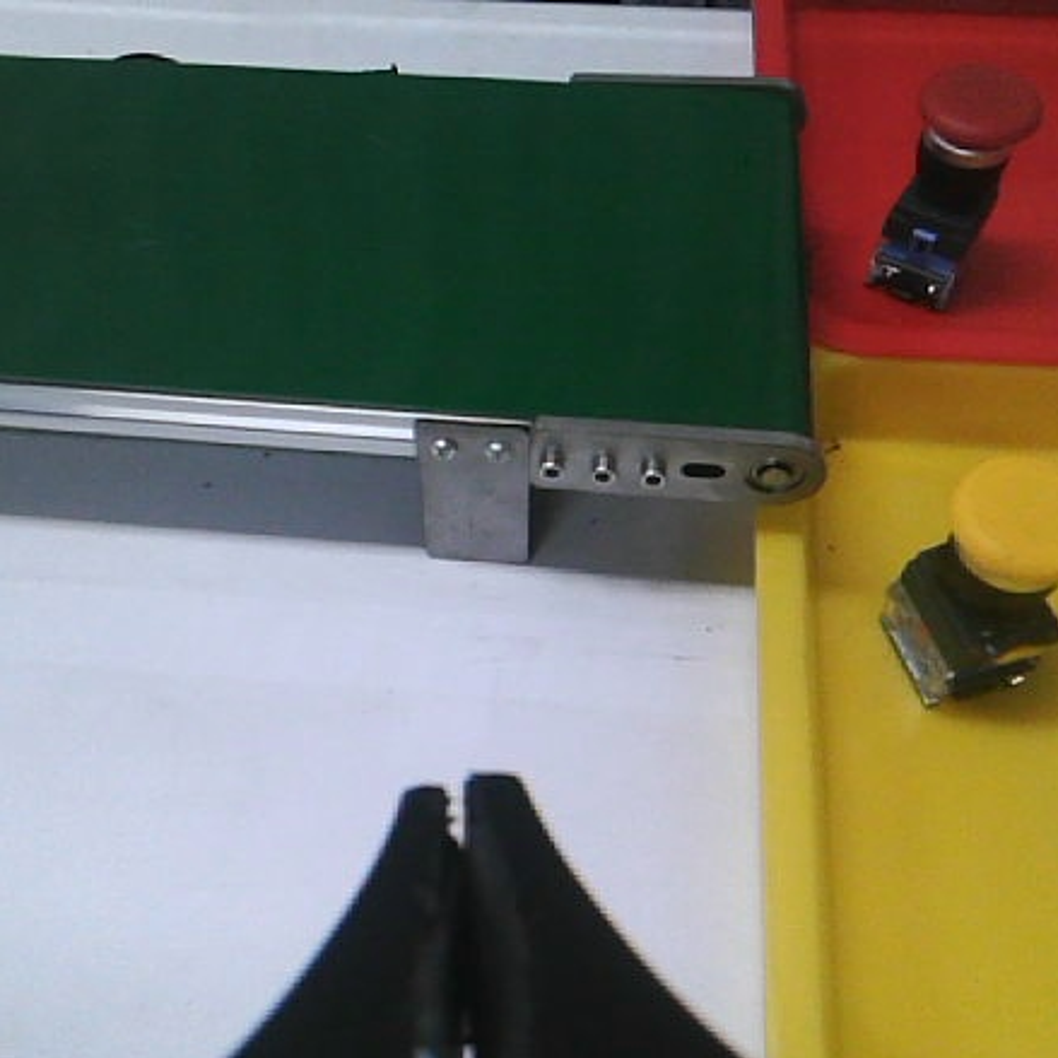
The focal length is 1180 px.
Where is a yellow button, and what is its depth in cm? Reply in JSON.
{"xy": [1027, 519], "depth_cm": 29.6}
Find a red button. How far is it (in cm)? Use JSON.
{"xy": [979, 107], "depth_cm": 38.1}
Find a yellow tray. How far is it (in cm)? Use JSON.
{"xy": [1001, 866], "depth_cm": 32.5}
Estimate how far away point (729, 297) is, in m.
0.352
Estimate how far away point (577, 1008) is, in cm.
7.4
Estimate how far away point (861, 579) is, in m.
0.376
